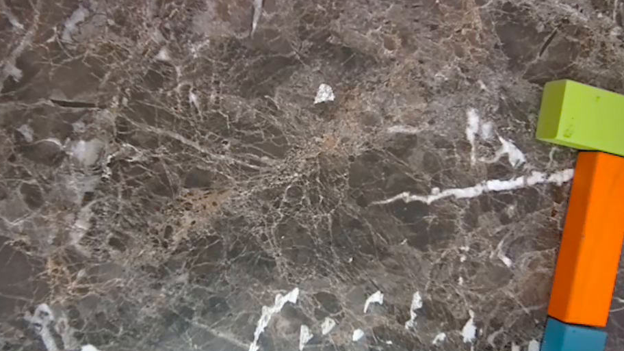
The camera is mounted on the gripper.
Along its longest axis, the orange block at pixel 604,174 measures 90 millimeters.
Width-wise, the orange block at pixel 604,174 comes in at 33 millimeters.
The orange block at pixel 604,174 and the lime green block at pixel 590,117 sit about 31 millimeters from each other.
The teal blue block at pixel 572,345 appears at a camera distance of 255 millimeters.
